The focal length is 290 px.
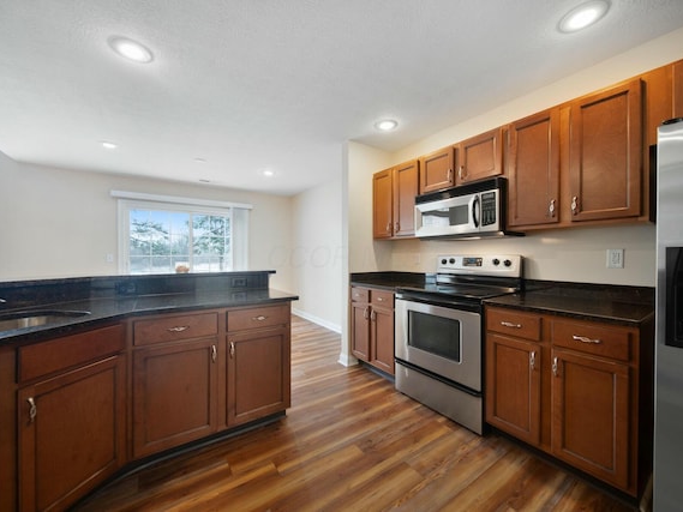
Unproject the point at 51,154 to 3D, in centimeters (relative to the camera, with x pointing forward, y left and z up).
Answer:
(351, 355, 125)

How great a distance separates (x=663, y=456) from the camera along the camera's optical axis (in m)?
1.17

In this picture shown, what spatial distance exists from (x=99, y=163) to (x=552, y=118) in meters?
5.10

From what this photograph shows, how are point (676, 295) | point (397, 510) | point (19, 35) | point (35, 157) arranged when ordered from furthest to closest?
point (35, 157), point (19, 35), point (397, 510), point (676, 295)

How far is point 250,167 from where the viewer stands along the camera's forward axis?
404 centimetres

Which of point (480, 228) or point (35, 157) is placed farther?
point (35, 157)

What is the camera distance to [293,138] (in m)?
3.07

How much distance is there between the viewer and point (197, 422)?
1.75m

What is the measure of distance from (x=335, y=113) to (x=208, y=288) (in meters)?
1.84

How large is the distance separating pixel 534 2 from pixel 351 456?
8.66ft

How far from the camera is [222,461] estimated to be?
1693mm

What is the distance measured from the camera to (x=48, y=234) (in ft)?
13.1

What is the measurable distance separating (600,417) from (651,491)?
454 mm

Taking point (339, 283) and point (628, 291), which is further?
point (339, 283)

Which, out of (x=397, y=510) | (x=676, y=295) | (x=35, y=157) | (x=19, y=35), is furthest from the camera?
(x=35, y=157)

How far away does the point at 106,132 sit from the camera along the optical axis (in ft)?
9.52

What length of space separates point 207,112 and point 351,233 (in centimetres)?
176

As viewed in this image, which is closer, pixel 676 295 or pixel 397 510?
pixel 676 295

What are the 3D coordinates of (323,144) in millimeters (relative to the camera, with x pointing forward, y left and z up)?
(3244, 204, 1269)

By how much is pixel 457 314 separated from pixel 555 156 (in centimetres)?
123

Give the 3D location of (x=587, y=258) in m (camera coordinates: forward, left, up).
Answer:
(1.95, -1.70, -0.02)

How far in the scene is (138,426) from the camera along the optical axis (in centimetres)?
158

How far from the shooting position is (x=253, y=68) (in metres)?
1.92
